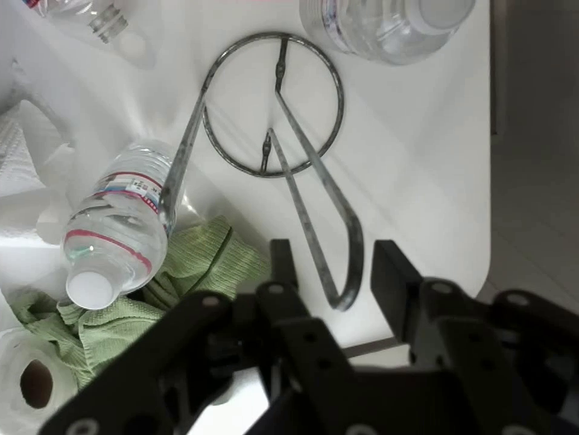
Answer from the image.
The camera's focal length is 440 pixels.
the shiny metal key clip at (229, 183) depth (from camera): shiny metal key clip not visible
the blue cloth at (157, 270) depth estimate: no blue cloth visible
depth at the green cloth at (222, 254): 406mm
